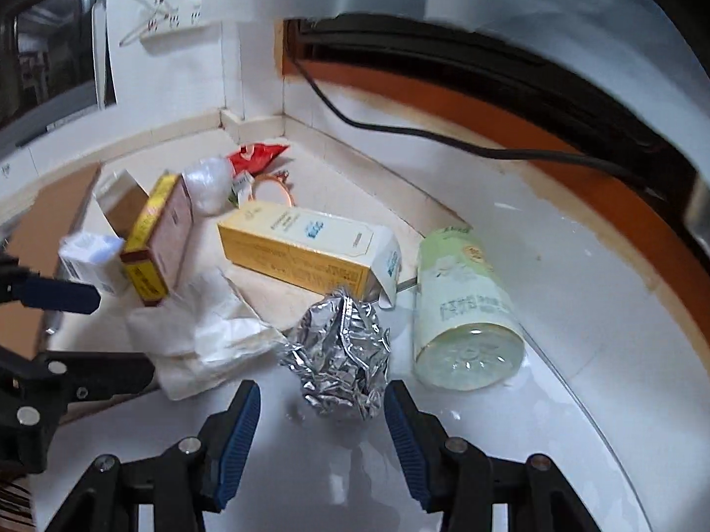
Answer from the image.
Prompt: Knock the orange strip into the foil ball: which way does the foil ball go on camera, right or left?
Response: Left.

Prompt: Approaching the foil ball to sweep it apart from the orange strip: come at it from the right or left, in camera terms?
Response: Right.

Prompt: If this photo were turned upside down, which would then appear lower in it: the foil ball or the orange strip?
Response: The orange strip.

